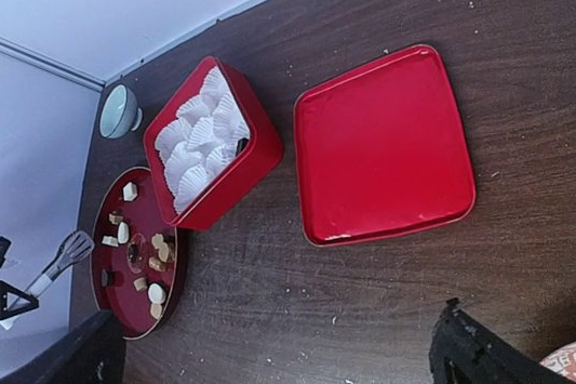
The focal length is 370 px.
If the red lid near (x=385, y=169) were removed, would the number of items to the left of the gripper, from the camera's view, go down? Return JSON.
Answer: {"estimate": "no"}
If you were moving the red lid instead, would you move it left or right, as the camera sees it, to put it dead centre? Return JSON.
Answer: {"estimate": "left"}
